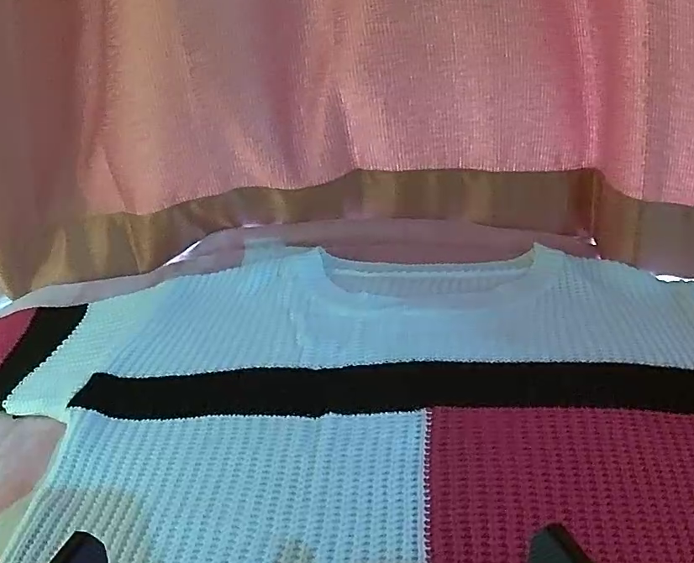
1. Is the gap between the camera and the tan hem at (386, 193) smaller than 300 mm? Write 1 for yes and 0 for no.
0
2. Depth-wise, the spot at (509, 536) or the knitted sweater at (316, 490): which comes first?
spot at (509, 536)
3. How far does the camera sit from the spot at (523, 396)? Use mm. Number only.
272
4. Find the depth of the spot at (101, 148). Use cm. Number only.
42.5
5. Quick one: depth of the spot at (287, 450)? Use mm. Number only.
251
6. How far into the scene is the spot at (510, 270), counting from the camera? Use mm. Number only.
402
